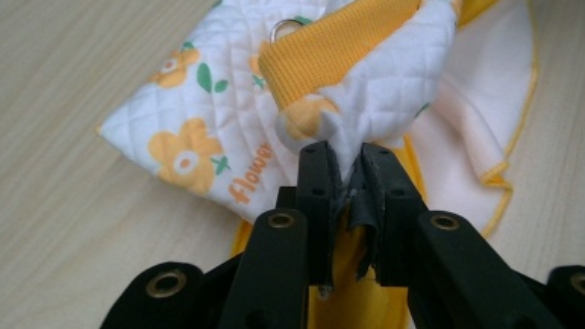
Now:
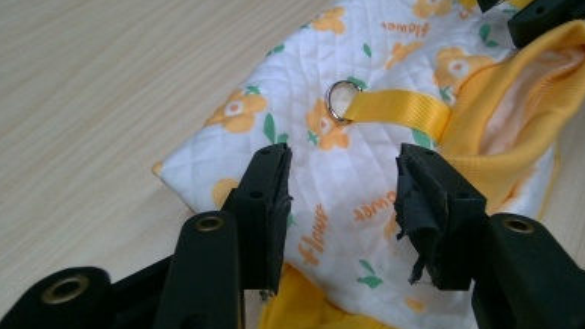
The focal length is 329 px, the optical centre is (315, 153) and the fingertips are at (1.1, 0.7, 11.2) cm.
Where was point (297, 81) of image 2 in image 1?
[236, 28]
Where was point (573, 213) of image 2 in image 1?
[559, 117]
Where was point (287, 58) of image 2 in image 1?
[225, 10]
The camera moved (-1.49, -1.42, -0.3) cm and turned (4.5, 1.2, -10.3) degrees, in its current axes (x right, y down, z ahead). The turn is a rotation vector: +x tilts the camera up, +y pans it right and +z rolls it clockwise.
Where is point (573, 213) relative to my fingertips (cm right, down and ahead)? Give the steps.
In image 1: (559, 117)
Lens distortion: small
Corrected for the turn = (559, 117) rotated by (-4.5, -1.2, 10.3) degrees = (549, 186)
Parallax in y = 186 - 213 = -27 px
Pixels from centre = 186 - 153 = 33 px
Depth = (focal length × move down - pixels from centre × move ahead) / parallax = (329 × (-1.42) - 33 × (-0.3)) / (-27) = (-467.18 - (-9.9)) / (-27) = -457.28 / (-27) = 16.9 cm
Right of the camera = (x - centre x) × depth / focal length = (573 - 315) × 16.9 / 329 = 13.3 cm
Down from the camera = (y - centre y) × depth / focal length = (213 - 153) × 16.9 / 329 = 3.1 cm
Offset = (right, down, depth) - fingertips = (13.3, 3.1, 16.9) - (1.1, 0.7, 11.2) = (12.2, 2.4, 5.7) cm
Is that point where the fingertips would close? no
